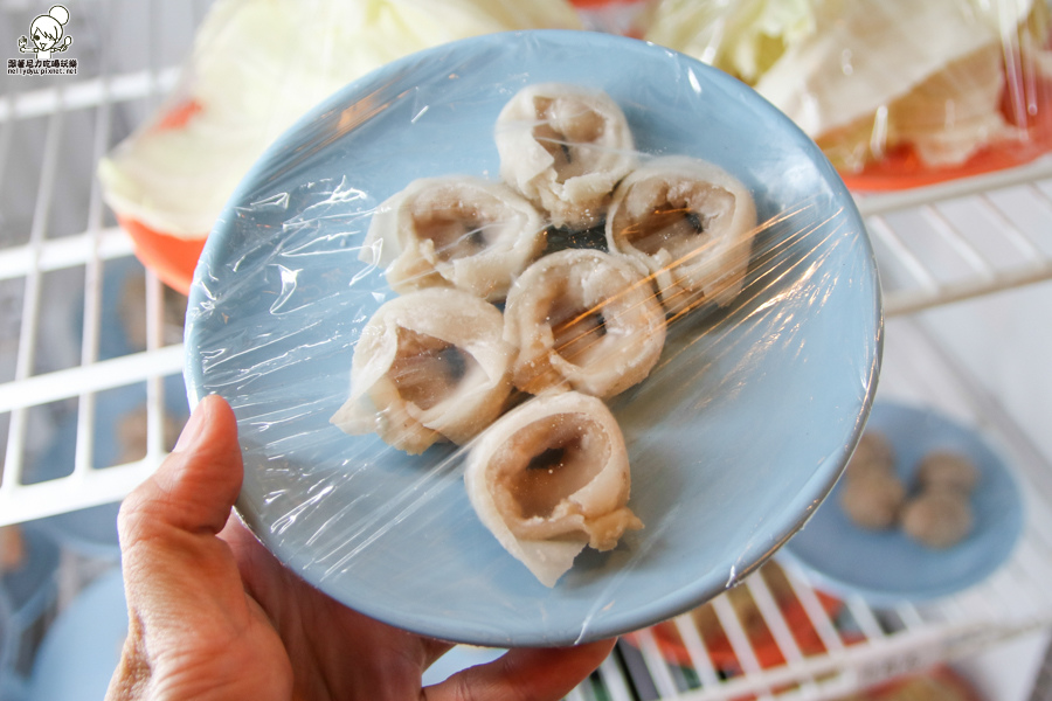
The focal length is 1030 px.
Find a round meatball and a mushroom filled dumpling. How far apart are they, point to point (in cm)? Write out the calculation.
Round meatball: pixel (873, 499), depth ≈ 48.8 cm
Mushroom filled dumpling: pixel (553, 480), depth ≈ 28.9 cm
Offset in the image plane ≈ 16.1 cm
Depth offset = 48.8 - 28.9 = 19.9 cm
Total distance = √(offset in the image plane² + depth offset²) = √(16.1² + 19.9²) = 25.6 cm
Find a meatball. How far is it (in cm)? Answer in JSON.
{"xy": [938, 518], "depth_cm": 47.6}
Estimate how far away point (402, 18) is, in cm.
38.8
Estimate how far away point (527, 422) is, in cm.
28.3
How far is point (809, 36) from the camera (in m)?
0.386
